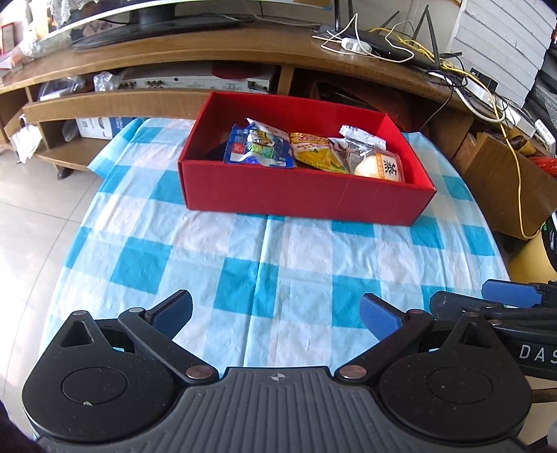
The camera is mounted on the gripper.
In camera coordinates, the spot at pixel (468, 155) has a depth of 17.5 inches.
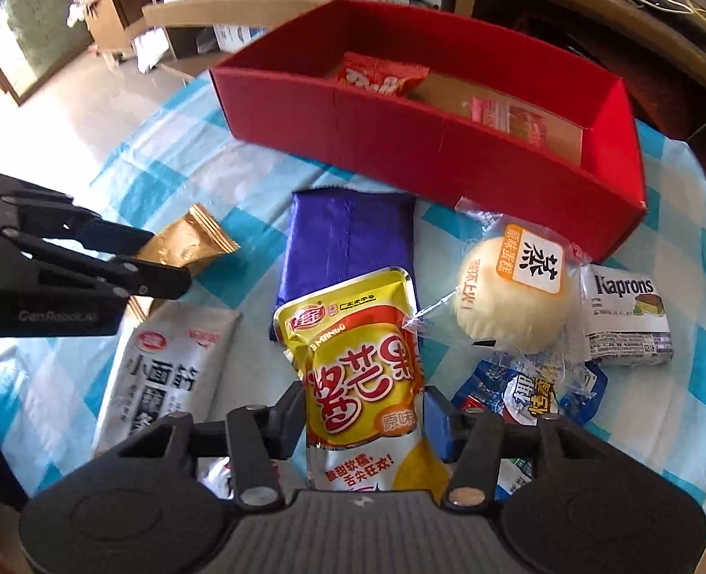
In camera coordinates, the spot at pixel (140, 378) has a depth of 6.3 inches.
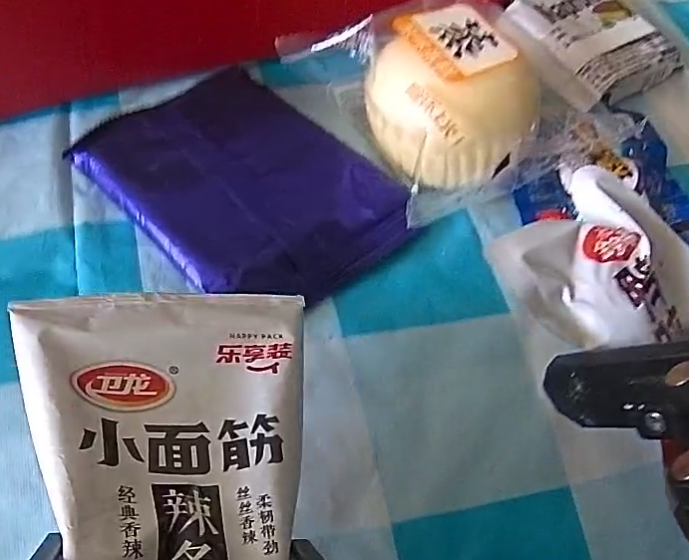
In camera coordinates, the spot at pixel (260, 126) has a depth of 9.8 inches.
